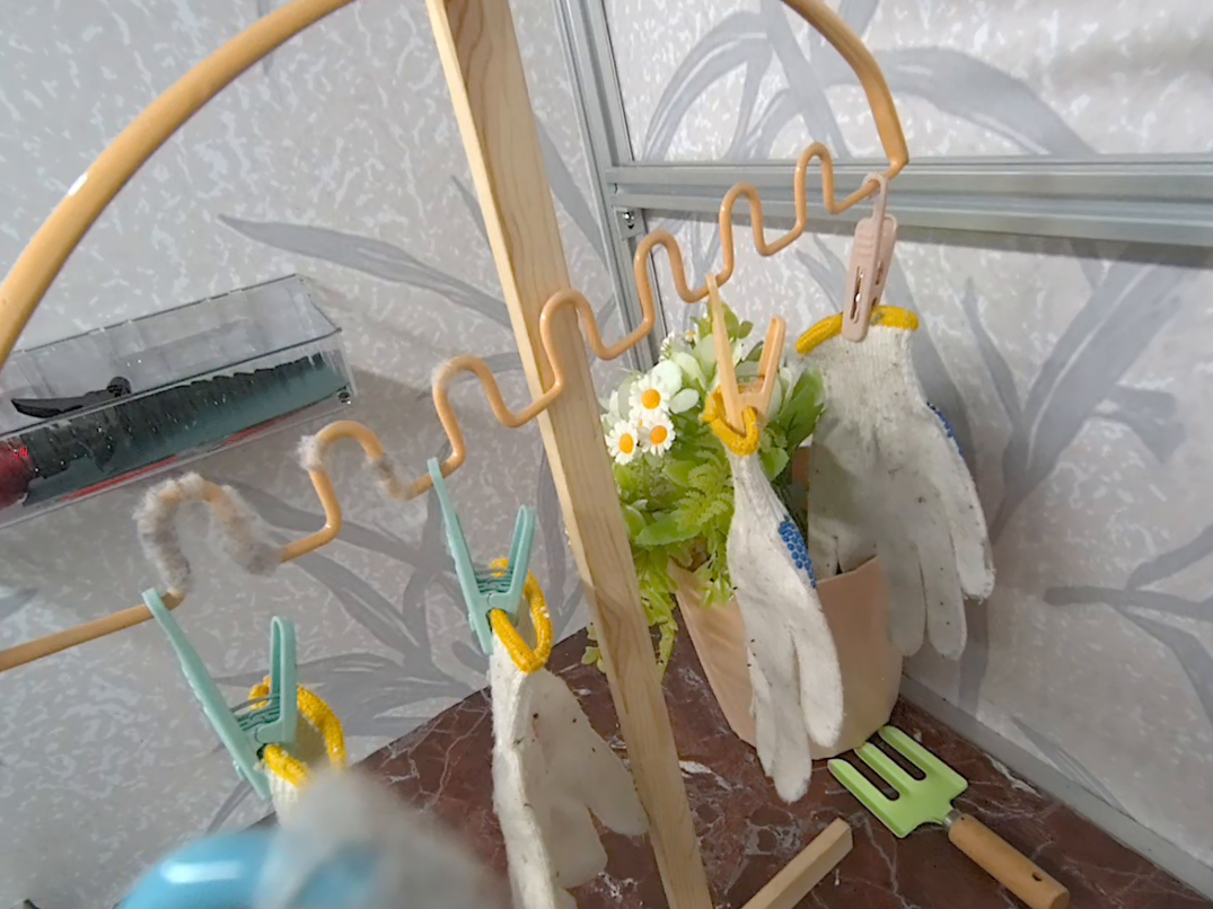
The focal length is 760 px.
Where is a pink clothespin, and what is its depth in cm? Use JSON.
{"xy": [879, 229], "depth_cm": 38.1}
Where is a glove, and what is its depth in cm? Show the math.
Position in the image: (894, 501)
Edge pixels: (832, 338), (936, 650)
Apparent size = √((936 − 832)² + (650 − 338)²) = 329 px
Real size ≈ 20.2 cm
Distance = focal length × real size / apparent size = 760 × 20.2 / 329 = 46.7 cm
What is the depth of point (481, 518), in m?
0.793
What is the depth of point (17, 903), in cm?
68.1
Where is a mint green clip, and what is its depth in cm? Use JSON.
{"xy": [488, 590], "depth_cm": 29.1}
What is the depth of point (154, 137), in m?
0.196
